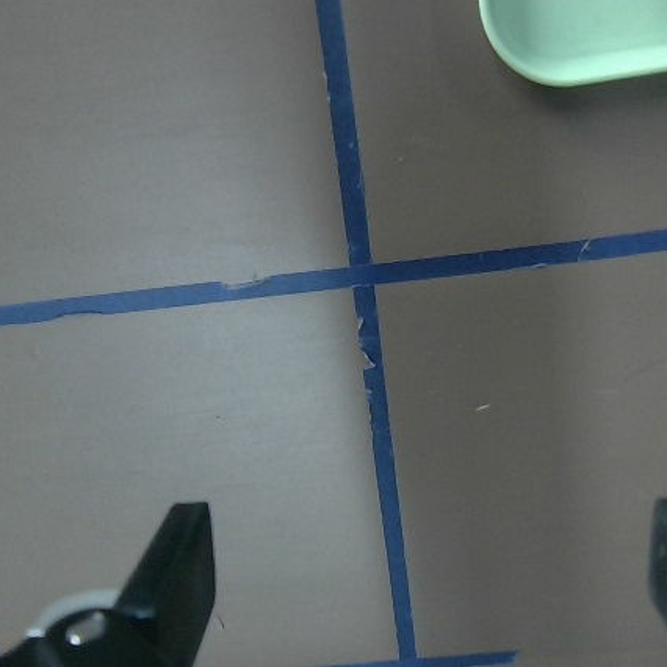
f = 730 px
How far forward, along the gripper's axis, is the rectangular mint-green tray located at (x=569, y=24) from the tips of the jaws? Give it in millimeters. 161 mm
For the rectangular mint-green tray located at (x=569, y=24), what's the left/right correction for the gripper? Give it in millimeters. right: 60 mm
In the wrist cam, what up/down offset separates the end effector's pointing axis from the rectangular mint-green tray located at (x=569, y=24)? Give it in millimeters. up: 133 mm
